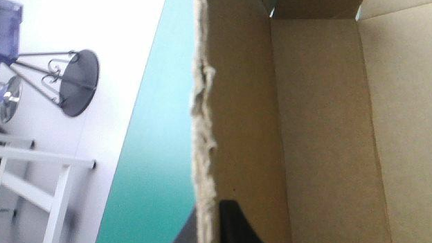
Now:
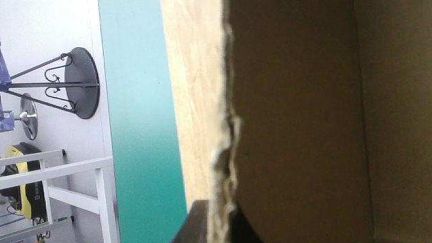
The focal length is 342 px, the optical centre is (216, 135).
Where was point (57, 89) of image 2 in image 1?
[54, 80]
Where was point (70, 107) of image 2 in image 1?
[58, 101]
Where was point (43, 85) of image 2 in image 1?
[42, 72]
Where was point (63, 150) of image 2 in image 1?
[33, 140]
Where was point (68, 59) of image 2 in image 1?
[74, 57]
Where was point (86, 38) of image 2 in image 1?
[100, 45]
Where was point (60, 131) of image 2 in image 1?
[37, 122]
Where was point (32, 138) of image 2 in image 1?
[4, 121]
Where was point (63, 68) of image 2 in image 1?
[67, 63]
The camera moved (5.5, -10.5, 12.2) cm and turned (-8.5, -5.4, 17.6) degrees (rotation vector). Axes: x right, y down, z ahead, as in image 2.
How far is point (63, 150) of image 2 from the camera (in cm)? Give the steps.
In image 1: (33, 140)
Lens distortion: small
With the camera's turn undone = (33, 140) rotated by (8.5, 5.4, -17.6) degrees = (75, 139)
Disparity in x = 75 - 63 = 12 px
Pixels from centre = 75 - 216 = -141 px
Depth = (focal length * move right - pixels from centre * move ahead) / disparity = (342 * 5.5 - (-141) * 12.2) / 12 = (1881 - (-1720.2)) / 12 = 3601.2 / 12 = 300.1 cm
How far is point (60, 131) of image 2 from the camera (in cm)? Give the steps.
In image 1: (37, 122)
Lens distortion: small
With the camera's turn undone = (37, 122) rotated by (8.5, 5.4, -17.6) degrees = (72, 121)
Disparity in x = 72 - 60 = 12 px
Pixels from centre = 72 - 216 = -144 px
Depth = (focal length * move right - pixels from centre * move ahead) / disparity = (342 * 5.5 - (-144) * 12.2) / 12 = (1881 - (-1756.8)) / 12 = 3637.8 / 12 = 303.2 cm
